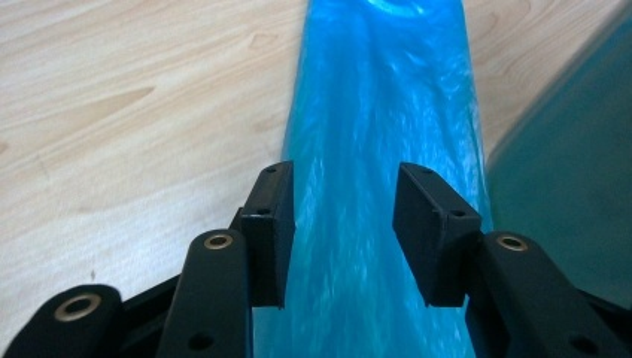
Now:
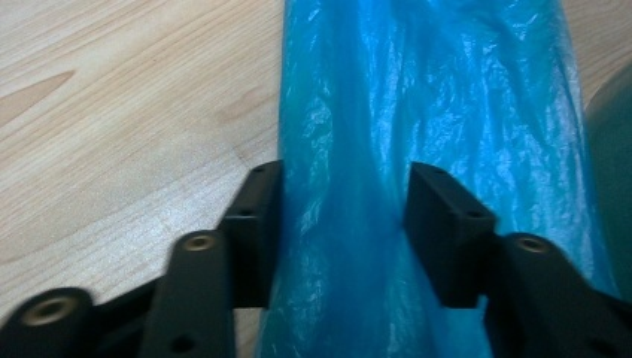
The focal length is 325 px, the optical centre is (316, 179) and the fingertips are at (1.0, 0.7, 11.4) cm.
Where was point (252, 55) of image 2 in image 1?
[280, 90]
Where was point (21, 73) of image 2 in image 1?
[116, 85]
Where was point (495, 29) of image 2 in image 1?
[434, 91]
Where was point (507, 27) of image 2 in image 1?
[441, 90]
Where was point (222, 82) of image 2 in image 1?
[259, 105]
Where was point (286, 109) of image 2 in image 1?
[297, 121]
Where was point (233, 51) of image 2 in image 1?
[266, 86]
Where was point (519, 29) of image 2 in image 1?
[448, 93]
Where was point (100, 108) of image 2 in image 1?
[172, 113]
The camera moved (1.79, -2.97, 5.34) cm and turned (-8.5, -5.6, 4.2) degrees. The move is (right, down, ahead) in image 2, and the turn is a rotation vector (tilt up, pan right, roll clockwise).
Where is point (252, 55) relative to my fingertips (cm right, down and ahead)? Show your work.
Match in image 1: (280, 90)
Lens distortion: small
Corrected for the turn = (280, 90) rotated by (8.5, 5.6, -4.2) degrees = (302, 38)
Shift in x = 302 − 252 = 50 px
Pixels from centre = 302 − 316 = -14 px
Depth = (focal length × move right − pixels from centre × move ahead) ÷ shift = (325 × 1.79 − (-14) × 5.34) ÷ 50 = (581.75 − (-74.76)) ÷ 50 = 656.51 ÷ 50 = 13.1 cm
Right of the camera = (x − centre x) × depth ÷ focal length = (252 − 316) × 13.1 ÷ 325 = -2.6 cm
Down from the camera = (y − centre y) × depth ÷ focal length = (55 − 179) × 13.1 ÷ 325 = -5.0 cm
Offset = (right, down, depth) − fingertips = (-2.6, -5.0, 13.1) − (1.0, 0.7, 11.4) = (-3.6, -5.7, 1.7) cm
Would closing now pinch that exact spot? no
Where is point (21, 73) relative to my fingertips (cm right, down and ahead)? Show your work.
Match in image 1: (116, 85)
Lens distortion: small
Corrected for the turn = (116, 85) rotated by (8.5, 5.6, -4.2) degrees = (141, 51)
Shift in x = 141 − 21 = 120 px
Pixels from centre = 141 − 316 = -175 px
Depth = (focal length × move right − pixels from centre × move ahead) ÷ shift = (325 × 1.79 − (-175) × 5.34) ÷ 120 = (581.75 − (-934.5)) ÷ 120 = 1516.25 ÷ 120 = 12.6 cm
Right of the camera = (x − centre x) × depth ÷ focal length = (21 − 316) × 12.6 ÷ 325 = -11.4 cm
Down from the camera = (y − centre y) × depth ÷ focal length = (73 − 179) × 12.6 ÷ 325 = -4.1 cm
Offset = (right, down, depth) − fingertips = (-11.4, -4.1, 12.6) − (1.0, 0.7, 11.4) = (-12.4, -4.8, 1.2) cm
Would closing now pinch that exact spot? no
